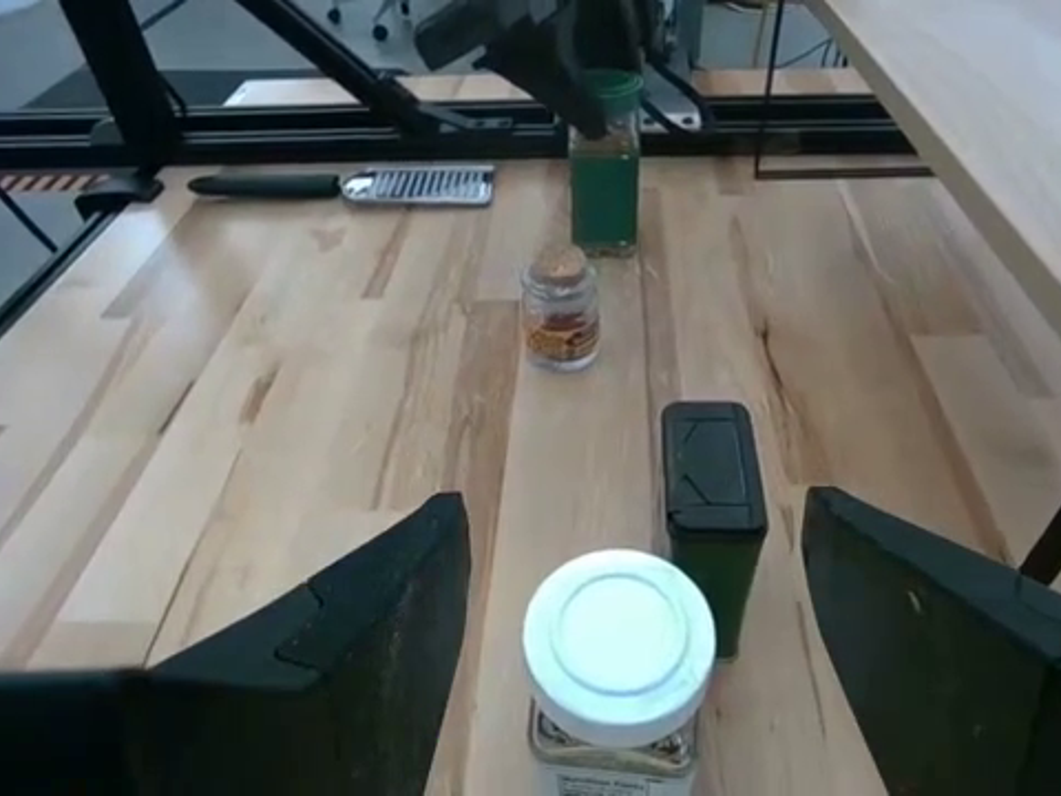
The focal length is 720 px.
1. Suppose a toss meant for the metal grater hit the smooth white lid instead. Did it go wide to the right or left of the target, as seen by the camera?
Right.
2. Suppose a detector swapped the horizontal pixel positions of the metal grater and the green-lidded jar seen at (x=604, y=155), with x growing rightward. Would the x-value it gives the green-lidded jar be too small or too large?
Too small.
3. A scanner reads this picture one horizontal line at a time, beginning with the bottom line. Which of the metal grater or the smooth white lid does it reach first?
The smooth white lid.
4. A time-of-flight sensor at the camera times light round trips. Which gives the longer round trip: the smooth white lid or the green-lidded jar?
The green-lidded jar.
5. Trimming the image from the bottom edge upward, which of the metal grater or the smooth white lid stays visible longer?
The metal grater.
